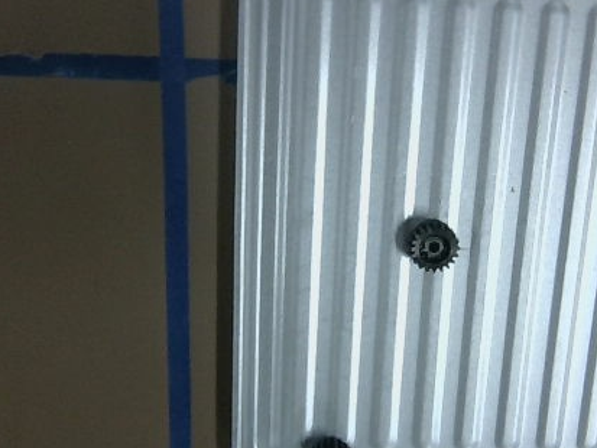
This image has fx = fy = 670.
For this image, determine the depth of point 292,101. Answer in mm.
285
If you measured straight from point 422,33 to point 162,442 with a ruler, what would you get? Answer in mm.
218
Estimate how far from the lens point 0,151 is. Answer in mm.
293
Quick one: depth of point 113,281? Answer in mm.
303
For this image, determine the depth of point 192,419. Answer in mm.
315
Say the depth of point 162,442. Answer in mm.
318
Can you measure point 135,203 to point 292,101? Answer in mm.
80
